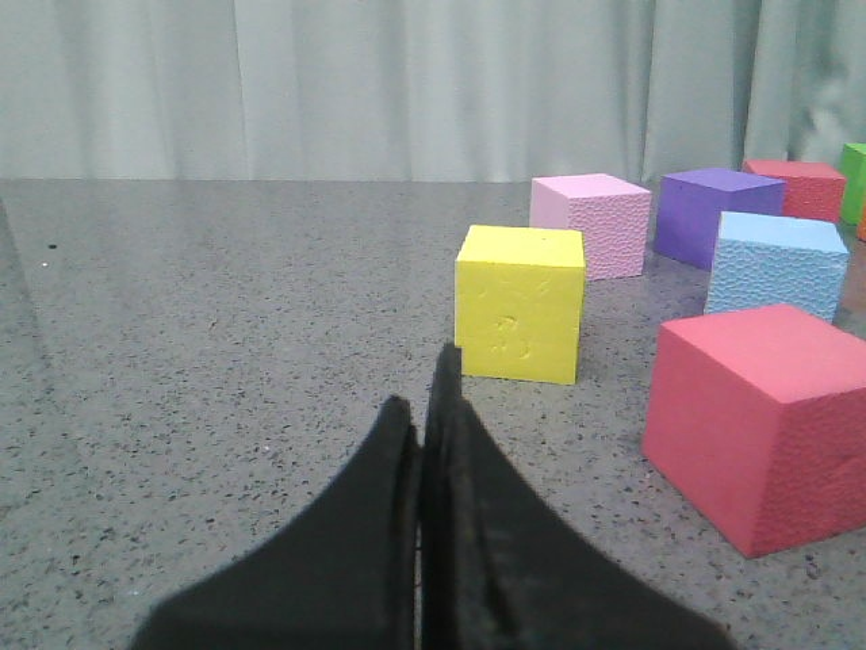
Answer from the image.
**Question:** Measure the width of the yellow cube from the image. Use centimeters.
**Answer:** around 5.8cm

